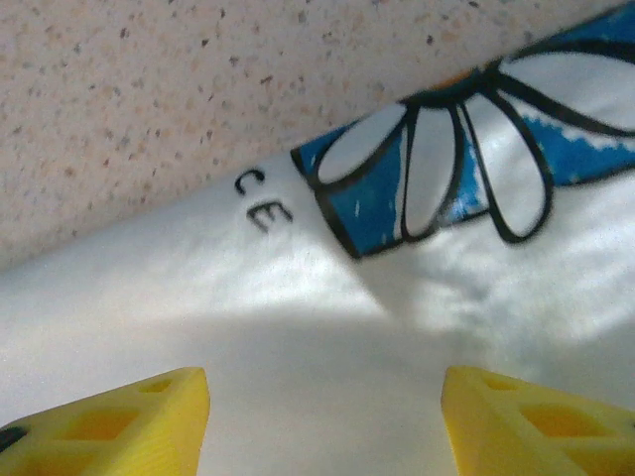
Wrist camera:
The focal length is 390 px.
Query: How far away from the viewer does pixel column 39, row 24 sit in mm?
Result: about 118 millimeters
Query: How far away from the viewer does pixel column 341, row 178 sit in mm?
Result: about 100 millimeters
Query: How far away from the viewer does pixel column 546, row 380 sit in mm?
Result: about 95 millimeters
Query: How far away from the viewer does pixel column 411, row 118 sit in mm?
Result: about 92 millimeters
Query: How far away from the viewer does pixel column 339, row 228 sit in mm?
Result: about 103 millimeters
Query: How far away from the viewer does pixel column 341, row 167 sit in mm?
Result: about 99 millimeters
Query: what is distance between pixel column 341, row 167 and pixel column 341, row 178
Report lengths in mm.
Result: about 3 millimeters
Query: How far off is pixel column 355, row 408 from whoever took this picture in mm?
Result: about 112 millimeters
